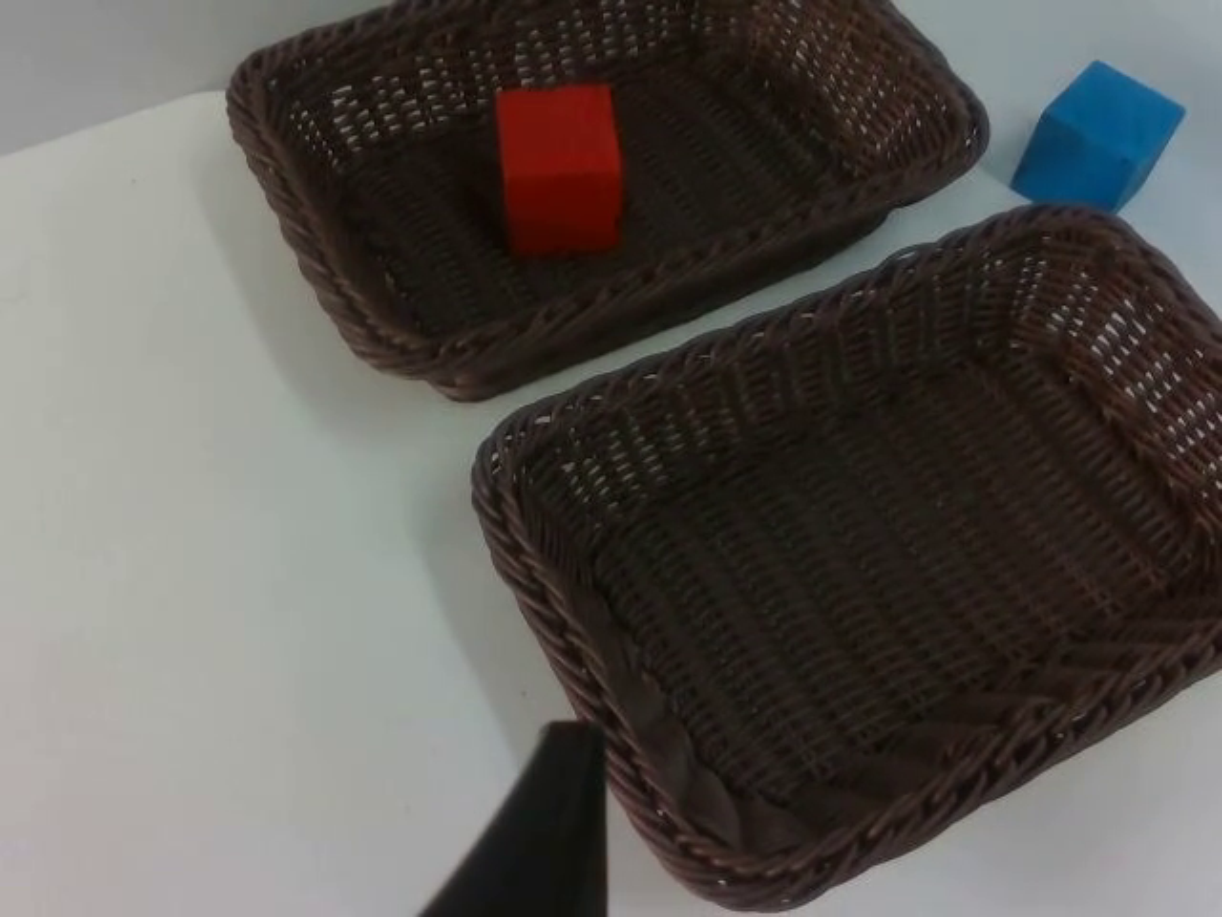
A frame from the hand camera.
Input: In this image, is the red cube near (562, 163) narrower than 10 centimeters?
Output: yep
